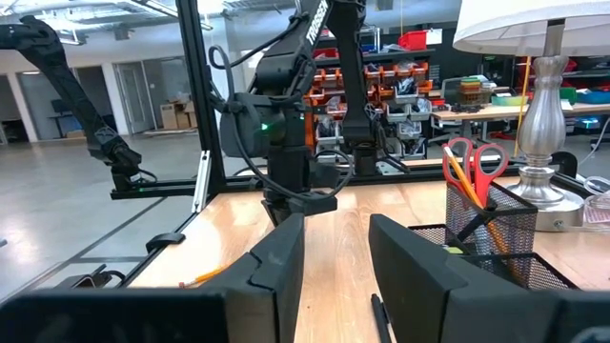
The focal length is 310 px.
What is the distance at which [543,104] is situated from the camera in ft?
1.45

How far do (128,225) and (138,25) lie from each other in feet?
12.22

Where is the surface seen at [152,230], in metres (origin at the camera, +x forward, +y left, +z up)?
(2.484, 1.258, -0.472)

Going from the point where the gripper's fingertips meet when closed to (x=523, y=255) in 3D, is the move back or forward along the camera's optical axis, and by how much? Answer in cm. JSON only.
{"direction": "forward", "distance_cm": 20.0}

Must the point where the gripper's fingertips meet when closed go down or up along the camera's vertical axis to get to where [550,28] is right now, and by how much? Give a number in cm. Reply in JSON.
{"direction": "up", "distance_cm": 21.8}

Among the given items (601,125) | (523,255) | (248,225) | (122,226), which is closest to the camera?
(523,255)

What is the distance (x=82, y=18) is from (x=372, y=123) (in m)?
5.77

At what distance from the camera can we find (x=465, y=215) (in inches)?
14.14

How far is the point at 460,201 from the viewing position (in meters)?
0.37

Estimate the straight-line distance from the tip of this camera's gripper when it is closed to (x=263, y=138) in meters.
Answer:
0.26

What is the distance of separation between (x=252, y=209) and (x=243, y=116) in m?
0.32

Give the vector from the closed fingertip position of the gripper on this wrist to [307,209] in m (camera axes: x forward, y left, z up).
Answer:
(0.256, 0.009, -0.025)

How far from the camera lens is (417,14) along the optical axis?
13.703ft

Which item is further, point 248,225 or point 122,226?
point 122,226

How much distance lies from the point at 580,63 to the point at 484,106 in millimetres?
2097

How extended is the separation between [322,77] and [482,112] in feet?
3.96

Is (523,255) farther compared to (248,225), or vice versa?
(248,225)

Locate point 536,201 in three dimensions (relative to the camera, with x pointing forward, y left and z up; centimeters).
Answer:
(46.4, -35.2, -4.5)

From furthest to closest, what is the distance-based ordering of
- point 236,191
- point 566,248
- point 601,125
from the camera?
1. point 601,125
2. point 236,191
3. point 566,248

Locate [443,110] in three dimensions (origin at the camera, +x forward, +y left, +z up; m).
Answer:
(2.390, -1.076, 0.479)

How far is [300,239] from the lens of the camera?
0.287ft

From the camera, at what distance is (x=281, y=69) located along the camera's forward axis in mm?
385

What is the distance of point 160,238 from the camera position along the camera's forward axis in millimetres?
513

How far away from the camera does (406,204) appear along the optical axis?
58.6 centimetres

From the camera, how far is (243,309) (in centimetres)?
4.2

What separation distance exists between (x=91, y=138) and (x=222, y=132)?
52.6cm

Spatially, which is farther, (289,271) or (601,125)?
(601,125)
